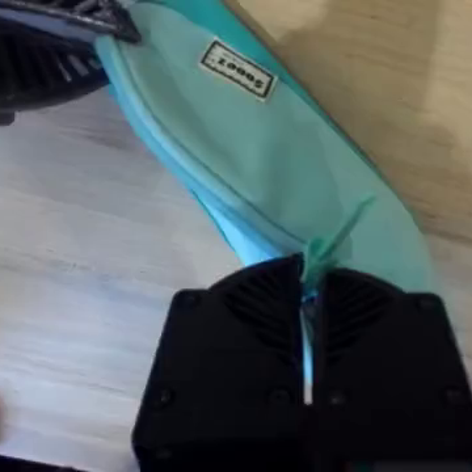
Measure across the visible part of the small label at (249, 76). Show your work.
True span ≈ 3.3 cm
Endpoints: (207, 51), (272, 91)
Span in pixels = √((272 − 207)² + (91 − 51)²) = 76 px
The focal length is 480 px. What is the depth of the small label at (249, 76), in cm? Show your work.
Distance = focal length × true span / span in pixels = 480 × 3.3 / 76 = 20.8 cm
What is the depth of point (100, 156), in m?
0.291
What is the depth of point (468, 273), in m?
0.330
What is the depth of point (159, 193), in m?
0.302
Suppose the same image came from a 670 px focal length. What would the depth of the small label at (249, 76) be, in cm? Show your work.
Distance = focal length × true span / span in pixels = 670 × 3.3 / 76 = 29.1 cm
